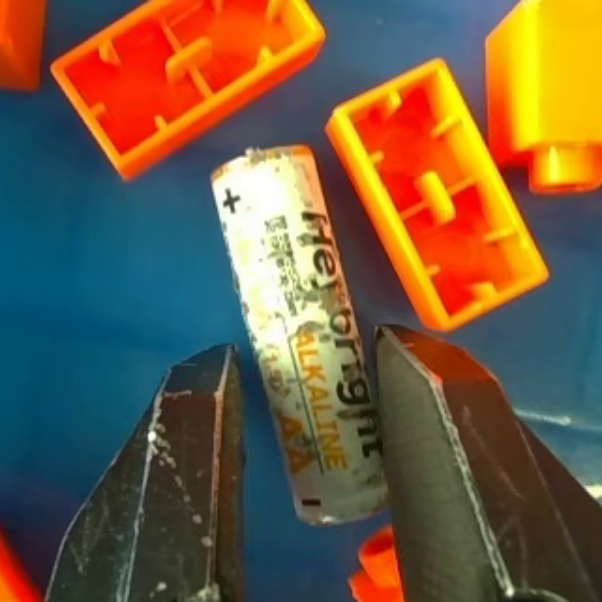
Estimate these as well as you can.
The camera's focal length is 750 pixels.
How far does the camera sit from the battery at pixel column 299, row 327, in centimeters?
9.8cm
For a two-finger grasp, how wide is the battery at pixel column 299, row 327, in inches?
0.6in
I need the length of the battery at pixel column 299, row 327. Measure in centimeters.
5.0cm
